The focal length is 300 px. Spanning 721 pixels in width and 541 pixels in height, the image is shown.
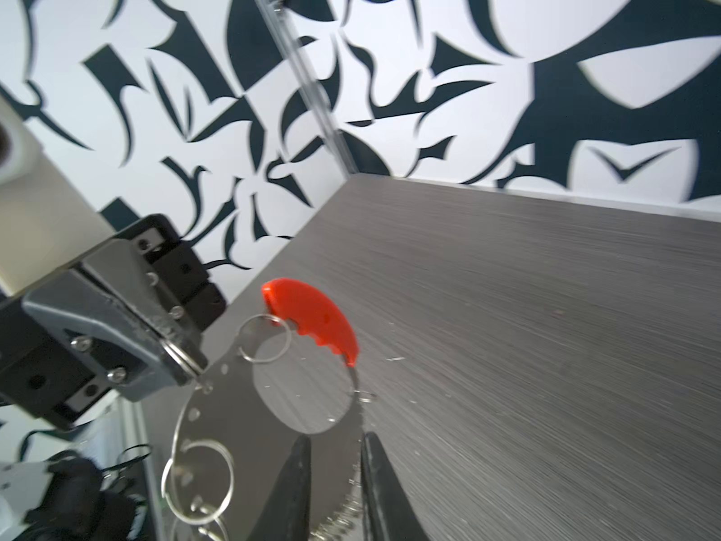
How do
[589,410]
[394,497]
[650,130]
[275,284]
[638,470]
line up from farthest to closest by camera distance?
1. [650,130]
2. [589,410]
3. [638,470]
4. [275,284]
5. [394,497]

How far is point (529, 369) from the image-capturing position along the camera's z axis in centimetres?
35.3

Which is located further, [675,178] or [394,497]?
[675,178]

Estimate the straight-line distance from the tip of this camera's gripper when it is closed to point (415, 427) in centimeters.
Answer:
30.2

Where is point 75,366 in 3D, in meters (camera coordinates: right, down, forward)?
(-0.139, 0.043, 0.136)

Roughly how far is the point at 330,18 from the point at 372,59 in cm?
11.0

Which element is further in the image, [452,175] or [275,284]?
[452,175]

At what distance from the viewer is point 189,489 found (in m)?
0.091

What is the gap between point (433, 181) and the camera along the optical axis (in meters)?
0.690

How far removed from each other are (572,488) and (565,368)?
0.351ft

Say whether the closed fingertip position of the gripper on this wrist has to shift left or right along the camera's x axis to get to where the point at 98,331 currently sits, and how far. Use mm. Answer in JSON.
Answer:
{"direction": "left", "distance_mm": 92}

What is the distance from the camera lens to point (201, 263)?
0.180 metres

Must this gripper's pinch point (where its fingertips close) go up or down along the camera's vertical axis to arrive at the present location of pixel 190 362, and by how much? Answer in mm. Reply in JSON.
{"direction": "up", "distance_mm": 22}

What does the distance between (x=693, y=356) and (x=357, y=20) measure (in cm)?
63.7

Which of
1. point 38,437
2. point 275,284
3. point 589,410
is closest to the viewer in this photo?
point 275,284

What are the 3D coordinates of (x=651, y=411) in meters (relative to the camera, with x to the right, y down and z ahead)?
(0.261, 0.119, 0.293)

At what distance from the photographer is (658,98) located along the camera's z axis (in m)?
0.373

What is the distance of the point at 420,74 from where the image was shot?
544 mm

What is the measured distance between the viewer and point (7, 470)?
31.3cm

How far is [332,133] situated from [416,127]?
0.869 ft

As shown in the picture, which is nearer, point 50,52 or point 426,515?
point 426,515

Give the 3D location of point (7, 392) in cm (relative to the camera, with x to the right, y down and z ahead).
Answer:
(-15.2, 4.9, 11.7)

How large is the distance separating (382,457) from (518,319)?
368 mm

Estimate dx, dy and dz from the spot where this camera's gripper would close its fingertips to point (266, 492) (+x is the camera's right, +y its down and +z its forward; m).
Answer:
(-0.025, 0.021, 0.009)

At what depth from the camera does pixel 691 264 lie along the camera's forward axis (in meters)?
0.360

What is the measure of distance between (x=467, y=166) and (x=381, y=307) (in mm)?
322

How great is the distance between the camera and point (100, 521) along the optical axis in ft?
1.207
